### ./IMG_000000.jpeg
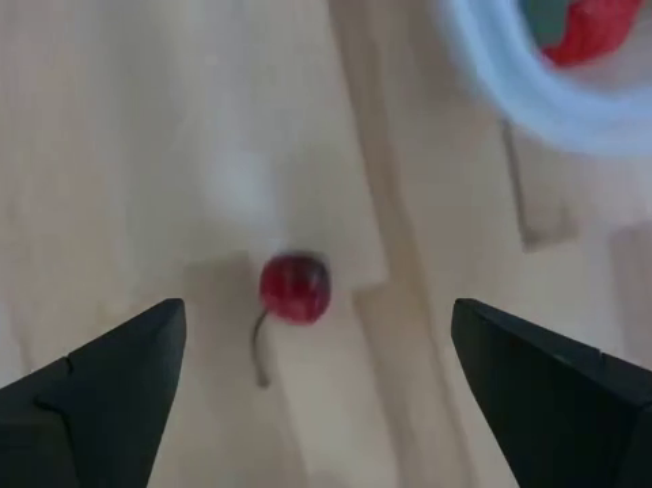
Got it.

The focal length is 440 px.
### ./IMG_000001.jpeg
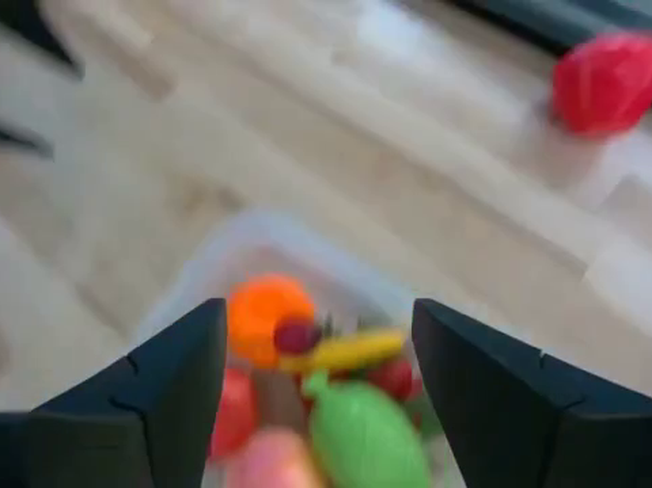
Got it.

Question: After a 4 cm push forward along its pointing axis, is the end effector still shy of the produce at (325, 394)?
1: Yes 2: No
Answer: 1: Yes

